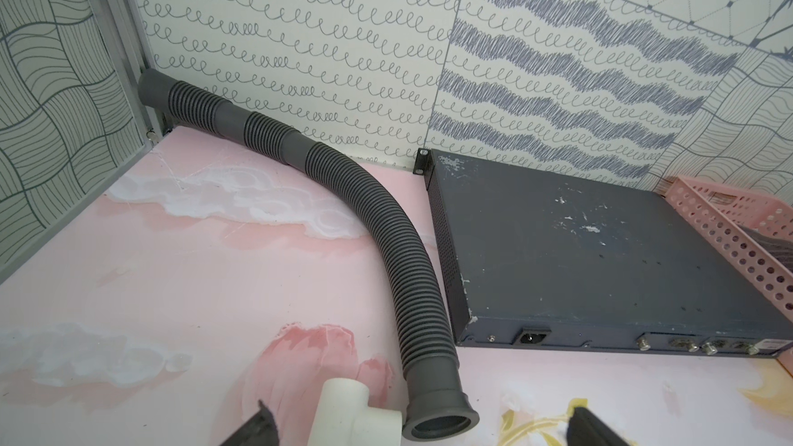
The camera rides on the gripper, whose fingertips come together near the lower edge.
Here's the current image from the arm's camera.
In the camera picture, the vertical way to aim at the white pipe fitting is down.
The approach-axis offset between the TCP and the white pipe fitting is six centimetres.
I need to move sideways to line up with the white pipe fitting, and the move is four centimetres left.
